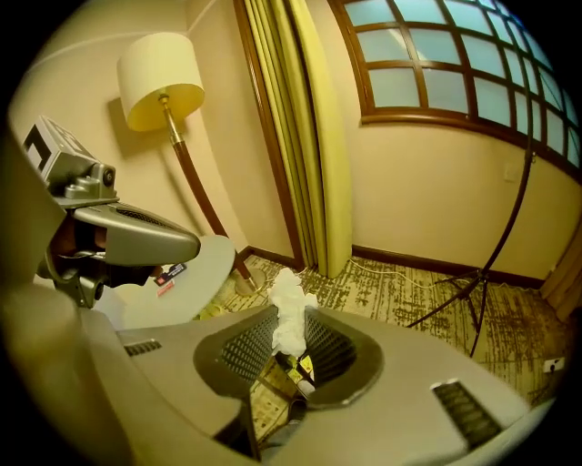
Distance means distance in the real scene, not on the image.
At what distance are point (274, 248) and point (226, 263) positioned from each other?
0.733 m

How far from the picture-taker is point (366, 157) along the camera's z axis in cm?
64.3

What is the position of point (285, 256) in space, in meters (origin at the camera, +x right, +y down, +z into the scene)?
(-0.049, 0.163, 1.084)

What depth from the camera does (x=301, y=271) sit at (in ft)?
3.454

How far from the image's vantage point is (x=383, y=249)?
89.8 centimetres

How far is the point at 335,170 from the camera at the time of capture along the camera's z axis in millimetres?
555

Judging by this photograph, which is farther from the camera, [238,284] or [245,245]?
[245,245]

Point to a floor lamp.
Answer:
[158, 78]

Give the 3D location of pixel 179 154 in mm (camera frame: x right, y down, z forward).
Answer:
(-557, -404, 505)

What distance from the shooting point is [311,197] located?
68.3 cm

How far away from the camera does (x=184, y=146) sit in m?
0.505

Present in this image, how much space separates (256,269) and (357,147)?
1.139 metres

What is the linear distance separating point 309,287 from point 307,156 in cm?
80.1

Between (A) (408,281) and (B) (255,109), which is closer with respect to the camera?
(B) (255,109)

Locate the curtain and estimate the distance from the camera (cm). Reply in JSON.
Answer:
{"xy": [313, 137], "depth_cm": 50.9}

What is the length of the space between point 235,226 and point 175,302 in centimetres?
97.0

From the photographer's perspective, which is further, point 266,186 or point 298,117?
point 266,186

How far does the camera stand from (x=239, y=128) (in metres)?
0.644

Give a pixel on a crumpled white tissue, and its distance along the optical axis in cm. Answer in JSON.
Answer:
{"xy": [288, 314], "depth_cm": 9.6}

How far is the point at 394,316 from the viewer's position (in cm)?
60.1
